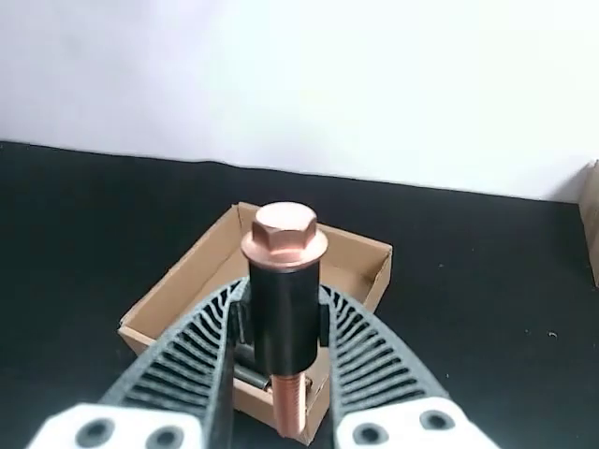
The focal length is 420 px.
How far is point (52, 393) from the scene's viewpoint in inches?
12.35

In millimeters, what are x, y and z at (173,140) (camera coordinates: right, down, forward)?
(-172, -106, 534)

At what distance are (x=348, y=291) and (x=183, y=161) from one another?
0.301 meters

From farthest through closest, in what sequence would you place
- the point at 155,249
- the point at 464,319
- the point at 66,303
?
the point at 155,249, the point at 66,303, the point at 464,319

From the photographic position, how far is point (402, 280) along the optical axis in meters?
0.370

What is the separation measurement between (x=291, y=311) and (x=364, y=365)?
28 mm

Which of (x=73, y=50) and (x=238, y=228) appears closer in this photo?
(x=238, y=228)

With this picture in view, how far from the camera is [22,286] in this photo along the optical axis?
1.305ft

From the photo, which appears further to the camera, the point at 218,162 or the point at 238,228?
the point at 218,162

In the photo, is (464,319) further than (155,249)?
No

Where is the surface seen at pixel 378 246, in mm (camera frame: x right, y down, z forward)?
(57, 18, 347)

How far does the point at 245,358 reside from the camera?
12.04 inches

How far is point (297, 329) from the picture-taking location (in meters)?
0.117

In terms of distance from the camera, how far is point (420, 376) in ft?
0.286

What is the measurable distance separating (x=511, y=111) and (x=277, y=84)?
23.0 cm

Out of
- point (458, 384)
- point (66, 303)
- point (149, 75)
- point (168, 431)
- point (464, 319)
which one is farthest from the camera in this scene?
point (149, 75)

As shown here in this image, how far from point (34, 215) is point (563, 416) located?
53.7 centimetres

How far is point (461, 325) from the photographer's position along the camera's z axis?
331mm

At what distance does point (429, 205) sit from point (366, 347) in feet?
1.204

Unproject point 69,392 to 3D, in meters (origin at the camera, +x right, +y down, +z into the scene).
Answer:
(-0.178, 0.124, 0.313)

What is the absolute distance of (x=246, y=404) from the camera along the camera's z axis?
11.03 inches

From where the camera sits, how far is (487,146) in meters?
0.422

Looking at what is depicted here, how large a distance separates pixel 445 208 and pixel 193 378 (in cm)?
39.1
